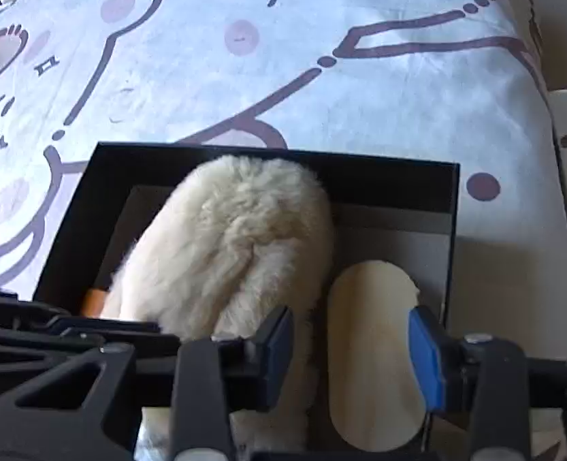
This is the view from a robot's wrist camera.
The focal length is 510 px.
d(the surface at column 357, row 272, the surface at column 352, row 387) (mm): 56
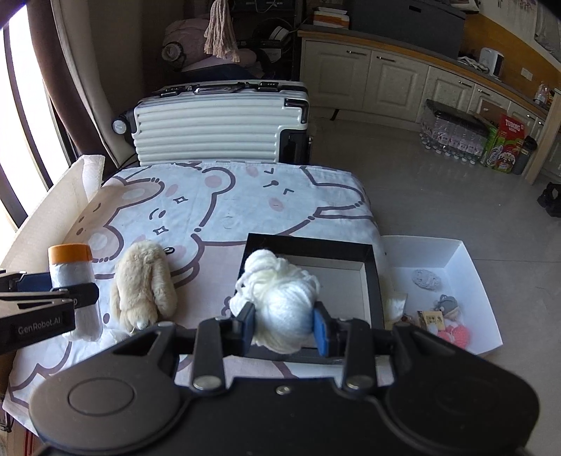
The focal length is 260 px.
d(the surface at column 256, row 61, the surface at column 368, row 294) (mm): 1120
